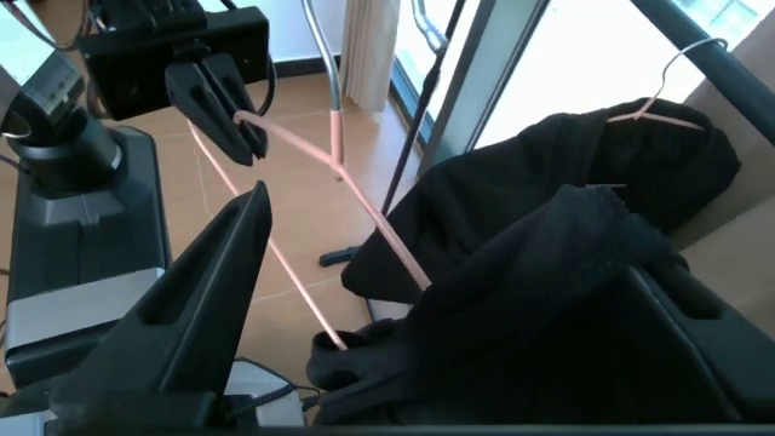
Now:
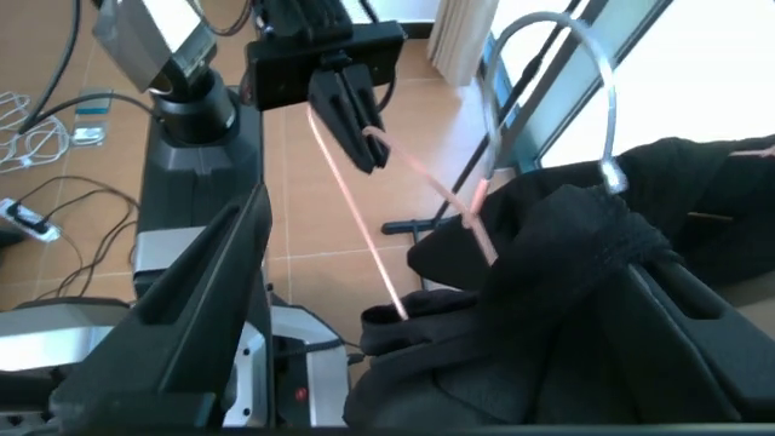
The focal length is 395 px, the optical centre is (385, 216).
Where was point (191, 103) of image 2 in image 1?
[61, 146]
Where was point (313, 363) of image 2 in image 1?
[264, 417]
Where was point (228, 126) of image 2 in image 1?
[114, 168]
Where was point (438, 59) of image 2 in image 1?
[350, 88]
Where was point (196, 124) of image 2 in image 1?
[71, 167]
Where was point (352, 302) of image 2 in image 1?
[299, 343]
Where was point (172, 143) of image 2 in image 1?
[47, 195]
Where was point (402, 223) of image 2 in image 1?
[339, 253]
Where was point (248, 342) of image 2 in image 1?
hidden
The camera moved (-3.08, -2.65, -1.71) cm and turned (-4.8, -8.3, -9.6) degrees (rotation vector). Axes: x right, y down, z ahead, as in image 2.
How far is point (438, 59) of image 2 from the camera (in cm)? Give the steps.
In image 1: (350, 88)
Lens distortion: small
Corrected for the turn = (350, 88) rotated by (4.8, 8.3, 9.6) degrees = (432, 51)
Disparity in y = 51 - 59 = -8 px, too small to triangulate
Depth ≈ 175.1 cm
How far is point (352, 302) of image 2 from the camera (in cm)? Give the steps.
In image 1: (299, 343)
Lens distortion: small
Corrected for the turn = (299, 343) rotated by (4.8, 8.3, 9.6) degrees = (342, 294)
Disparity in x = 342 - 352 = -10 px
Pixels from centre = 342 - 385 = -43 px
Depth = (focal length × move right - pixels from centre × move ahead) / disparity = (395 × (-3.08) - (-43) × (-1.71)) / (-10) = (-1216.6 - 73.53) / (-10) = -1290.13 / (-10) = 129.0 cm
